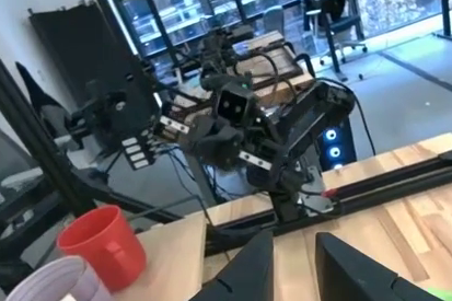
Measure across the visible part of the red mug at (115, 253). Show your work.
True size ≈ 11.4 cm
Endpoints: (79, 217), (138, 276)
Size in the image = √((138 - 79)² + (276 - 217)²) = 83 px
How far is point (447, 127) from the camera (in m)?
2.681
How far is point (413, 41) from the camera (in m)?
4.939
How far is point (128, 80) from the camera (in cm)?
201.6
